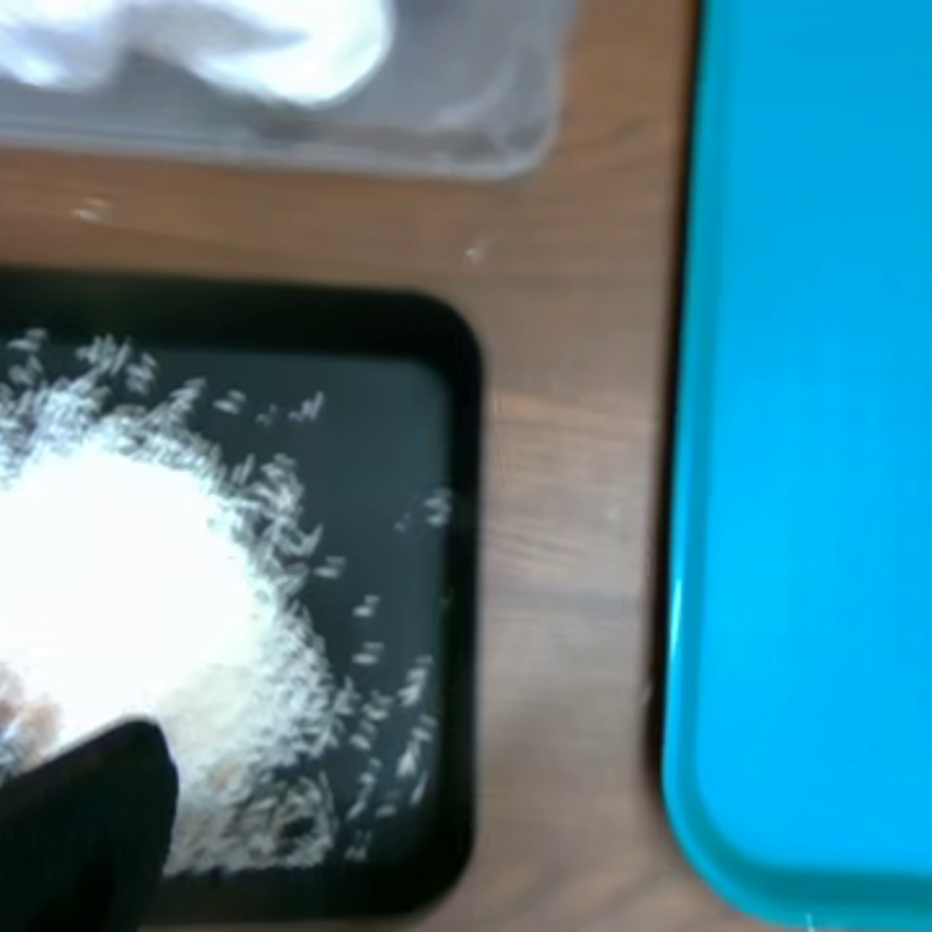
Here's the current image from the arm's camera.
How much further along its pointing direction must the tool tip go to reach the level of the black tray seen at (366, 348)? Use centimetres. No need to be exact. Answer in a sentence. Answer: Measured along the approach axis, the fingertips are short of the black tray seen at (366, 348) by 21 cm.
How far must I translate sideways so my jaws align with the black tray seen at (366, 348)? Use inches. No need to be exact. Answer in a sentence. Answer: Lining my fingers up with the black tray seen at (366, 348) takes a sideways move of 3 in to the left.
